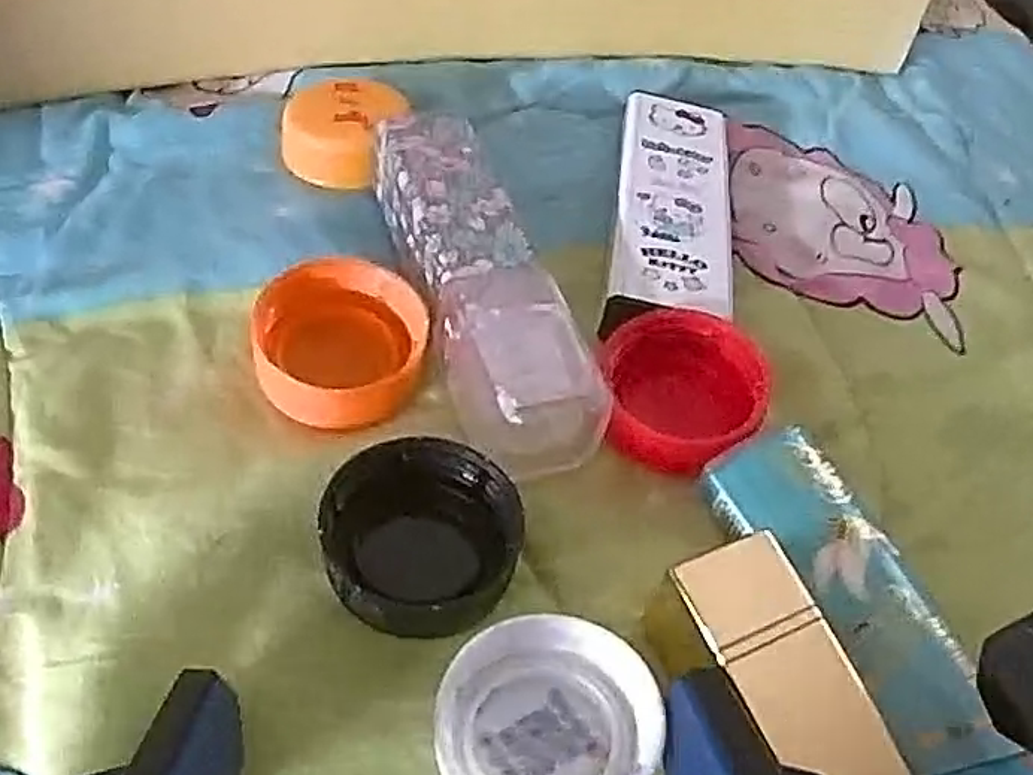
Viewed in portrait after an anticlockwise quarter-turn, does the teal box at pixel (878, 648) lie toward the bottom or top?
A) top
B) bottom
A) top
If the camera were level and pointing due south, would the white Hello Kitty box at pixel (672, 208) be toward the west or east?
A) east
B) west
B) west
